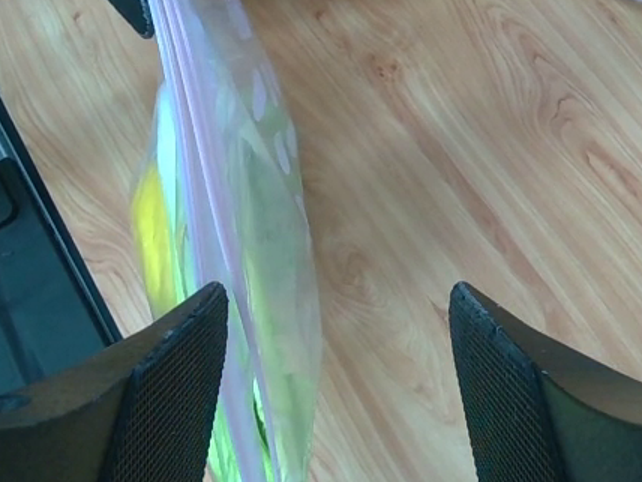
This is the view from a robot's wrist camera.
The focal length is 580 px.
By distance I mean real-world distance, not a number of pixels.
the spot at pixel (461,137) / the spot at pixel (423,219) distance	7.0 cm
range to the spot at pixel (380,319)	40.7 cm
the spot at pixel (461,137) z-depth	42.8 cm
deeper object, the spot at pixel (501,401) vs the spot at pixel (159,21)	the spot at pixel (159,21)
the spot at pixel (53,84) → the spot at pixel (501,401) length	48.2 cm
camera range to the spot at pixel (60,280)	44.0 cm
